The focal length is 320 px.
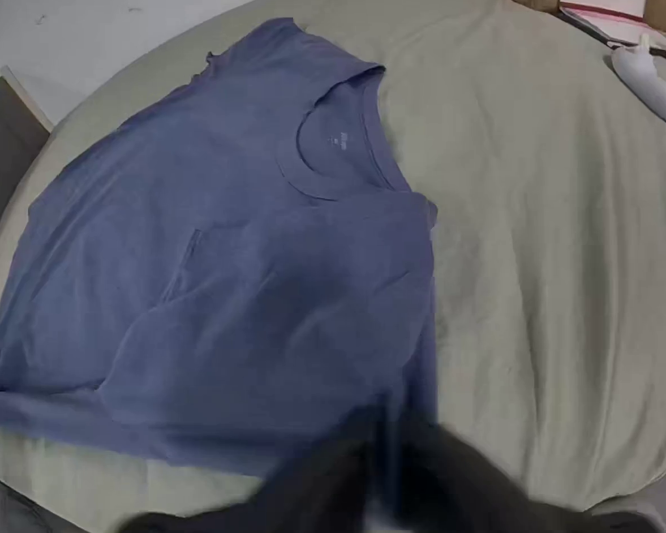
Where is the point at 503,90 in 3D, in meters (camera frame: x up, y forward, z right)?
(0.170, 0.246, 0.155)

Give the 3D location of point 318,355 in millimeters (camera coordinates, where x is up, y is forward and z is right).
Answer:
(-49, 174, -9)

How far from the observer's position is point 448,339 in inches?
6.31

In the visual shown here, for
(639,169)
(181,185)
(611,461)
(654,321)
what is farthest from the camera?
(181,185)

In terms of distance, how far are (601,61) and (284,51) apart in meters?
0.409

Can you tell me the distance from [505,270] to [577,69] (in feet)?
0.965

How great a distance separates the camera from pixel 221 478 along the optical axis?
15.7cm

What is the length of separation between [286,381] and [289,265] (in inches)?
2.80

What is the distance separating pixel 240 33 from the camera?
0.541 meters

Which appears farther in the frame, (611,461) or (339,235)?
(339,235)

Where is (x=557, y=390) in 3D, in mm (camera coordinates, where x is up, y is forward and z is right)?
(-64, 129, 113)

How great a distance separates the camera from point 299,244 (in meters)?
0.206

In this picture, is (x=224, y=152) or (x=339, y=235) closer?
(x=339, y=235)

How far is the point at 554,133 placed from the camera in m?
0.207

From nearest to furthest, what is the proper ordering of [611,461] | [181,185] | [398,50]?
1. [611,461]
2. [181,185]
3. [398,50]

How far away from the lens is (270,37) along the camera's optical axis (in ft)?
1.312

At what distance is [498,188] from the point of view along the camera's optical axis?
19.6cm

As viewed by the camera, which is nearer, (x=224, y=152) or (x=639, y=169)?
(x=639, y=169)

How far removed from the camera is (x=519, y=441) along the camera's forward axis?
0.124m

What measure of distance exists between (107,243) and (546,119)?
42.4cm

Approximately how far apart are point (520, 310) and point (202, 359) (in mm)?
193

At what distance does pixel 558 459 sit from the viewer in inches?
4.44

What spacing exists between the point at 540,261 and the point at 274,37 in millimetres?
459
